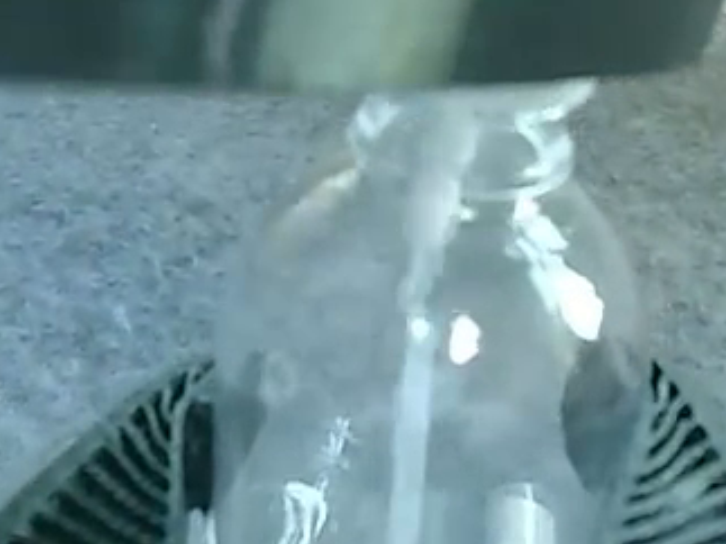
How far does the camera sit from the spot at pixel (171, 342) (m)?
0.289 m.
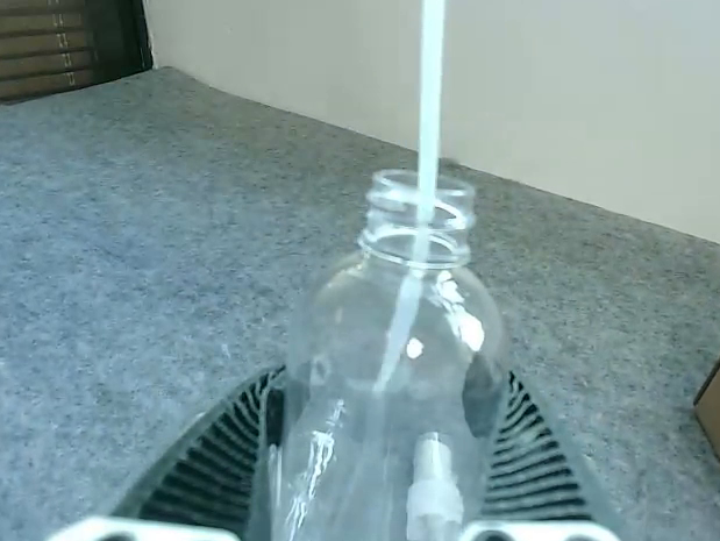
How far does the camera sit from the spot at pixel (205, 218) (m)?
0.408 m.
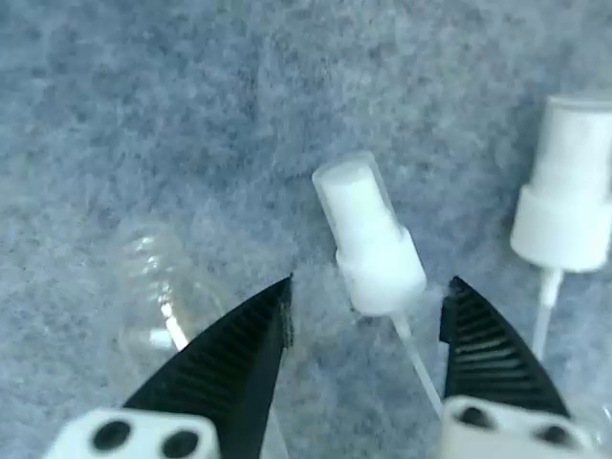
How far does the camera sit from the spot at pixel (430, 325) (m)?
0.144 m.
